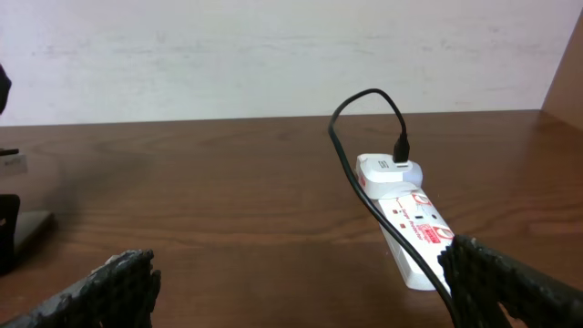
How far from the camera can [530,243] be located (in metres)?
0.32

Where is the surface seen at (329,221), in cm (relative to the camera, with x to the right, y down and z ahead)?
(4.8, 7.1, 35.4)

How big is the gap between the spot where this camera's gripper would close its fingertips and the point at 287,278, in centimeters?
20.7

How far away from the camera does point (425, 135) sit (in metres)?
0.54

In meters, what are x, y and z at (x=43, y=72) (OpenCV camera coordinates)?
(-0.468, -0.172, 0.558)

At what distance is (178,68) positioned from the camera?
0.56 m

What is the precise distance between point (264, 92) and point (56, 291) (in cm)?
43.8

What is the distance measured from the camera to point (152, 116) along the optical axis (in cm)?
60.7

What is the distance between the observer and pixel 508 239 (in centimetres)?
32.2

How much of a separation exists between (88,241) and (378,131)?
479mm

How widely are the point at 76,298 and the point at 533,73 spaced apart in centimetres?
75.8

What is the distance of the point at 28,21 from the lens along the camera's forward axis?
0.51 meters

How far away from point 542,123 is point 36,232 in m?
0.83

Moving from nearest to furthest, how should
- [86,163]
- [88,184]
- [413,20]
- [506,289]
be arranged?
[506,289]
[88,184]
[86,163]
[413,20]

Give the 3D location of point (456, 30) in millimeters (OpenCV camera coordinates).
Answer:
(304, -239, 529)

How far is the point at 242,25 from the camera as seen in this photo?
521mm

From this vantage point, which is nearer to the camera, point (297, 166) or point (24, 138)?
point (297, 166)

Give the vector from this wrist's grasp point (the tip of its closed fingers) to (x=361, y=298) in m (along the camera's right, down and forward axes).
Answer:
(0.066, 0.088, 0.173)

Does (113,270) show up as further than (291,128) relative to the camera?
No

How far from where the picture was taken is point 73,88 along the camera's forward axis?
1.887ft

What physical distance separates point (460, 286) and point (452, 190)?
36.3cm

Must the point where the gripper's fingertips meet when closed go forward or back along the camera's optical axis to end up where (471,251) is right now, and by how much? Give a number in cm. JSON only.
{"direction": "back", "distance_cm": 1.7}

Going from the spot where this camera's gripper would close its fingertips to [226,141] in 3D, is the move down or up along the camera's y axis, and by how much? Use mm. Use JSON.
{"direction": "up", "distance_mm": 73}

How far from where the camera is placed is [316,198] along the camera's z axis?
0.39m

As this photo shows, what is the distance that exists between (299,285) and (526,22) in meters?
0.61

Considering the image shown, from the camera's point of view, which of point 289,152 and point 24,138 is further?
point 24,138

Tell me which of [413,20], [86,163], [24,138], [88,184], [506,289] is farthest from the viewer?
[24,138]
